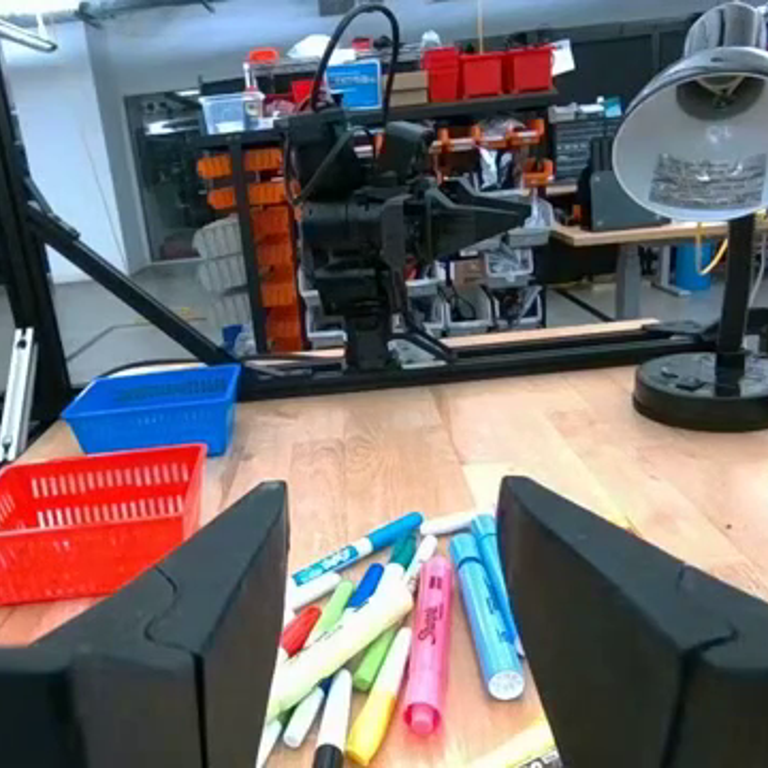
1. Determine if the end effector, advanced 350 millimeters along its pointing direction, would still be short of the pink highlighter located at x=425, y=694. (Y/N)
N
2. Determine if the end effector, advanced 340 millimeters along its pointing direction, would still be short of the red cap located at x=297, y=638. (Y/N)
N
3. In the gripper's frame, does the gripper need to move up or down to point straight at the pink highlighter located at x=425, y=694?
down
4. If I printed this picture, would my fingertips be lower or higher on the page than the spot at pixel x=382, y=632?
higher
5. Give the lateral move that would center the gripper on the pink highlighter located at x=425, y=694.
0.036 meters to the right
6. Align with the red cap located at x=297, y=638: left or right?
left
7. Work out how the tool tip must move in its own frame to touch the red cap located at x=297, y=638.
0.024 meters to the left, 0.199 meters down, 0.200 meters forward
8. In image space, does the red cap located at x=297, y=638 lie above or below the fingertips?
below
